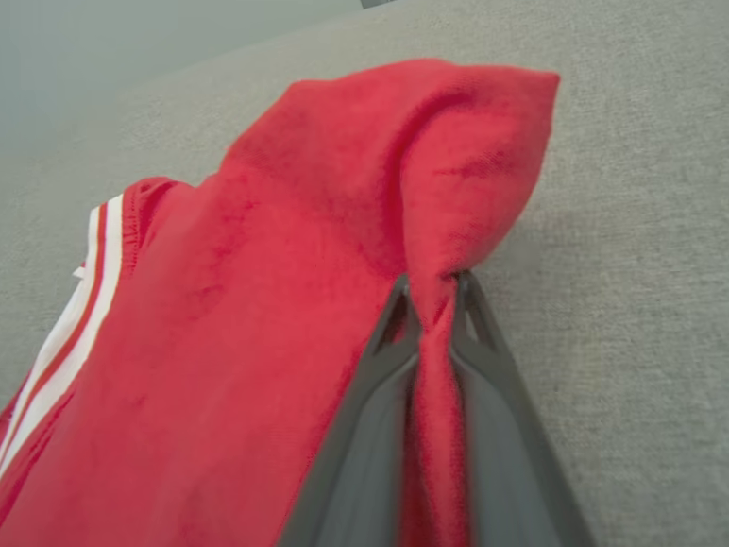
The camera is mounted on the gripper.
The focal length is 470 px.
Question: Out of the surface at [620, 328] and the surface at [9, 24], which is closer in?
Answer: surface at [620, 328]

Question: Report the point-to-point distance between the surface at [542, 235] and the surface at [9, 24]. [cm]
Answer: 98.0

Question: The surface at [647, 470] is it farther from camera than the surface at [556, 268]?
Answer: Nope.

Question: I'm trying to figure out how much farther back the surface at [9, 253] is than the surface at [542, 235]. Any idea? [cm]
Answer: 14.9

Question: How much distance separates the camera from the surface at [643, 346]? [cm]
Answer: 12.4

Question: Checking: how far is the surface at [643, 346] from the surface at [556, 268]? [cm]
Answer: 3.5

